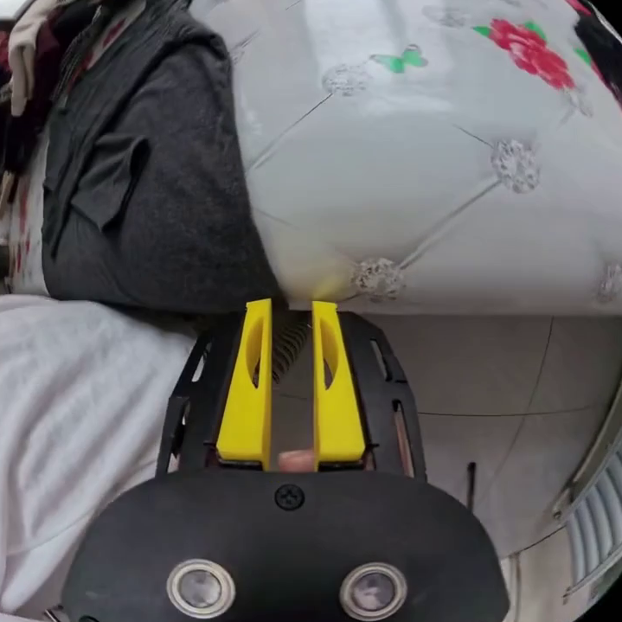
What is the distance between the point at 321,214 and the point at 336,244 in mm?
20

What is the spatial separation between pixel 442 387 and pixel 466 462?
415 mm

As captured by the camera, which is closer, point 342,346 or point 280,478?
point 280,478

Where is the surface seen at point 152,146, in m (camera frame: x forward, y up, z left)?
(0.162, 0.154, 0.142)

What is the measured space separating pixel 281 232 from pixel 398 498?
146 mm

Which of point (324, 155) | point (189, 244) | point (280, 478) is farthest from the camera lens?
point (189, 244)

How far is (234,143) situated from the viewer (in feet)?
0.451

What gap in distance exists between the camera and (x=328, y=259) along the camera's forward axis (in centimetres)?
14.9

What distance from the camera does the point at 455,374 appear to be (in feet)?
2.886

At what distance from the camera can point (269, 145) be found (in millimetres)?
136

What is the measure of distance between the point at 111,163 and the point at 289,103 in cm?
22.3

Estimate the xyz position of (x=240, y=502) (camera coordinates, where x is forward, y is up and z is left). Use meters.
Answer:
(0.042, -0.042, 0.014)

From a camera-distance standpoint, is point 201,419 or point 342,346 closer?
point 201,419

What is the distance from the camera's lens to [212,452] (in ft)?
0.189

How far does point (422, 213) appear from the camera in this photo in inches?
4.87

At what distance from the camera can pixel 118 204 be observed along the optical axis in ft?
0.587

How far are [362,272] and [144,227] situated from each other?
19.2 cm

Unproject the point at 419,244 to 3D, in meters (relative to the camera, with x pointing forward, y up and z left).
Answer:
(0.131, 0.038, -0.063)

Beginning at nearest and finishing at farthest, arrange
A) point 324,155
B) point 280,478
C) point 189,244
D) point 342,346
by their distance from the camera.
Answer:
point 280,478
point 342,346
point 324,155
point 189,244

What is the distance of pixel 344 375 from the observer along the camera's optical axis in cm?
8.1

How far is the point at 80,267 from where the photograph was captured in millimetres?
239

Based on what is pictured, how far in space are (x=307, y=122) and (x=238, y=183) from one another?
0.061 meters
